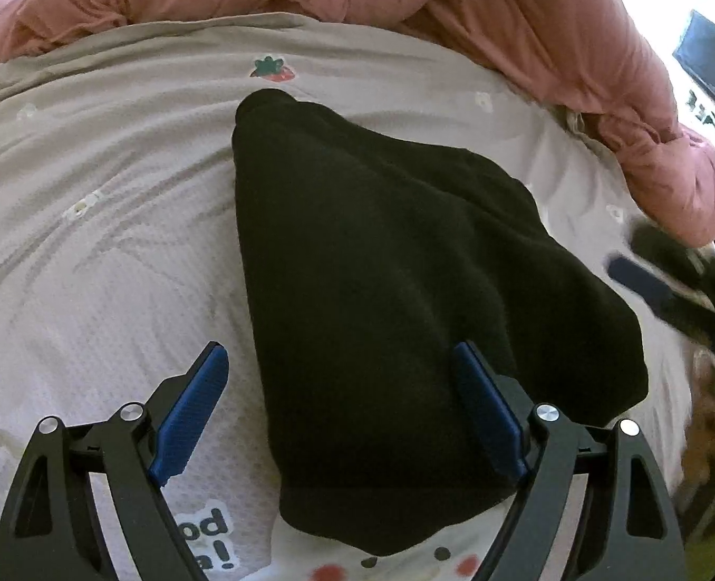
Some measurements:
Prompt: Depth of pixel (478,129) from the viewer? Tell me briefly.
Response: The z-distance from the camera to pixel (478,129) is 32.7cm.

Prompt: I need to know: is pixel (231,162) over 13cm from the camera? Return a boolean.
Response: True

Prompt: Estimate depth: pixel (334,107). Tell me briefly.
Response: Pixel (334,107) is at a depth of 26.3cm.

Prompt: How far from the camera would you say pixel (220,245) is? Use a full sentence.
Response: Seen from the camera, pixel (220,245) lies at a depth of 17.7cm.

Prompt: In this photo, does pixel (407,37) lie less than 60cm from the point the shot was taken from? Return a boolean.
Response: True

